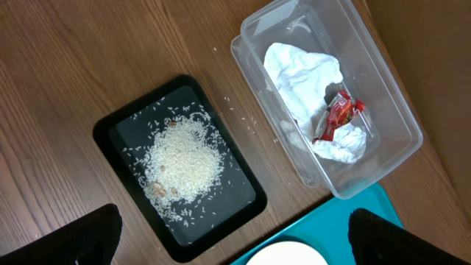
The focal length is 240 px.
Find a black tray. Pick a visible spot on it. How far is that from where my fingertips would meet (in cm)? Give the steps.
Where the fingertips would meet: pixel (234, 218), depth ≈ 9.5 cm
Black tray: pixel (121, 129), depth ≈ 40.8 cm
Ahead = object depth - fingertip depth = 40.8 - 9.5 = 31.3 cm
Right of the fingertips ≈ -19.7 cm
Down from the fingertips ≈ -4.0 cm
Straight-line distance = √(ahead² + right² + down²) = √(31.3² + (-19.7)² + (-4.0)²) = 37.2 cm
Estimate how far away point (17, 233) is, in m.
0.379
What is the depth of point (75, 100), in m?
0.398
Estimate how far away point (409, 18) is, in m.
0.443
